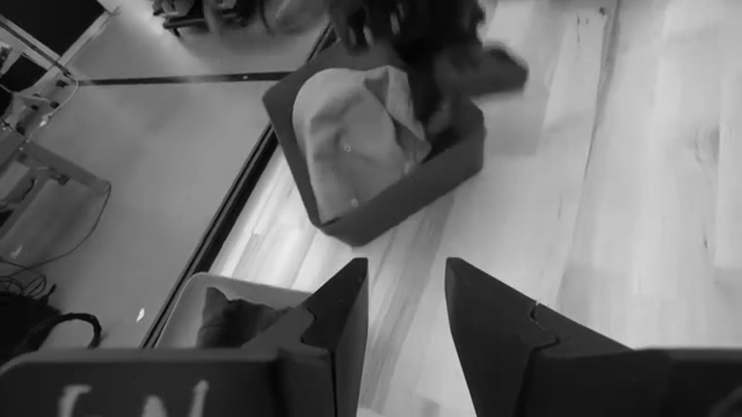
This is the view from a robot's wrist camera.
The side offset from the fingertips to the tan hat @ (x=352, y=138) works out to 3.3 centimetres left.
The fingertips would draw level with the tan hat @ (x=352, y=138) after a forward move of 30.1 centimetres.
